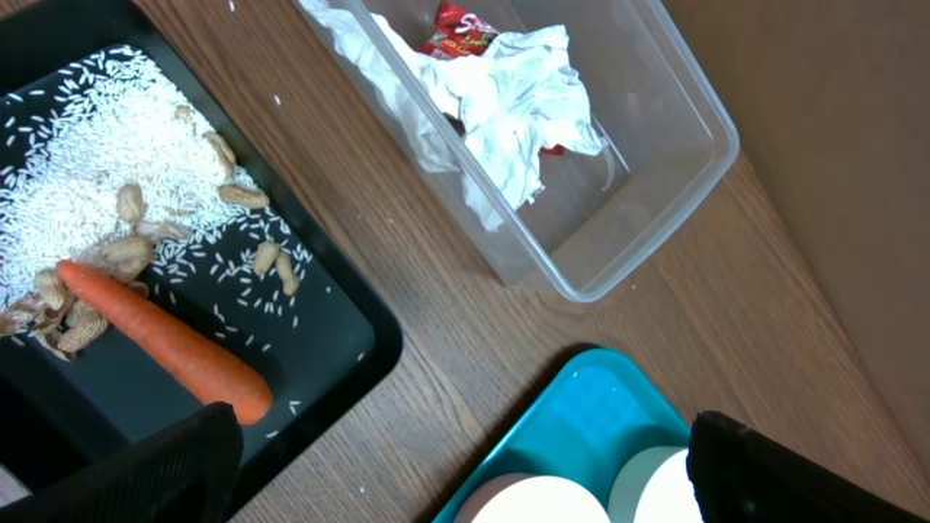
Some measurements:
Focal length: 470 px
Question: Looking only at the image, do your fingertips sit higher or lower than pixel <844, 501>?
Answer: higher

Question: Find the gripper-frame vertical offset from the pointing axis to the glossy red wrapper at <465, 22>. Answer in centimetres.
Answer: 7.9 centimetres up

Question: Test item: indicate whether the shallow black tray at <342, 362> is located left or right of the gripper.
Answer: left

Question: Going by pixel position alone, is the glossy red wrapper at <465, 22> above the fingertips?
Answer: yes

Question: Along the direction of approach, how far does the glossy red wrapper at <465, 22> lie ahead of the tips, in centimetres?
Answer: ~29.0 centimetres

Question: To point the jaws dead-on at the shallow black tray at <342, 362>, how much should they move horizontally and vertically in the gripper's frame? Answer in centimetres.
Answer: 8.4 centimetres left / 12.7 centimetres down

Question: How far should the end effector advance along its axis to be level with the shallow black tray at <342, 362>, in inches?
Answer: ~7.3 inches

